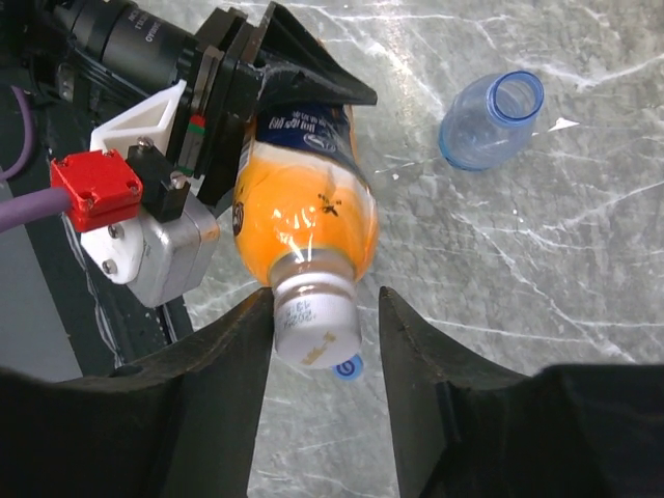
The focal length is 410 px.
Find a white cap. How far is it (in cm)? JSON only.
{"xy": [316, 326], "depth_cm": 13.1}
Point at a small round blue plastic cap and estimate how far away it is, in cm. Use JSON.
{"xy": [347, 374], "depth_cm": 44.5}
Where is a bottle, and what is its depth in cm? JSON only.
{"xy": [488, 125], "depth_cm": 25.5}
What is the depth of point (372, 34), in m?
0.381
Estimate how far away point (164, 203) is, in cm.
13.2
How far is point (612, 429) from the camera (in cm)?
3.0
